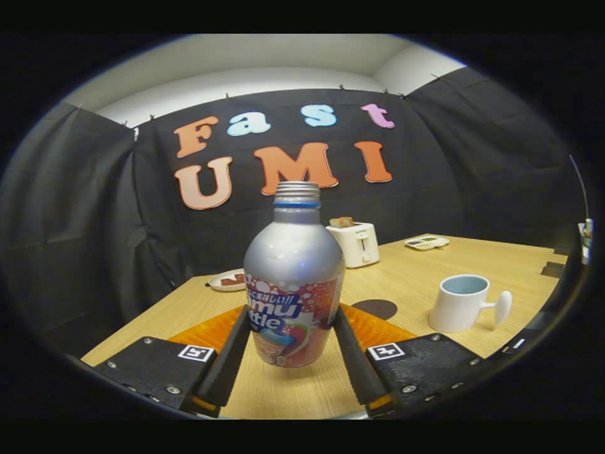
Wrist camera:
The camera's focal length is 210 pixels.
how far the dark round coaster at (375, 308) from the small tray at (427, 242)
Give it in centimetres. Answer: about 46.0 centimetres
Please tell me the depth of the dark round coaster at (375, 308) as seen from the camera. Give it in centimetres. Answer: about 34.5 centimetres
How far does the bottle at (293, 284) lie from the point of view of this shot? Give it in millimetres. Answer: about 102 millimetres
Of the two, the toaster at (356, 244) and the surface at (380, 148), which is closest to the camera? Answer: the toaster at (356, 244)
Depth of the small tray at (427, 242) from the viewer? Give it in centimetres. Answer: about 65.6 centimetres
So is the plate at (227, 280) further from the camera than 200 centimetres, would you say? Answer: nope
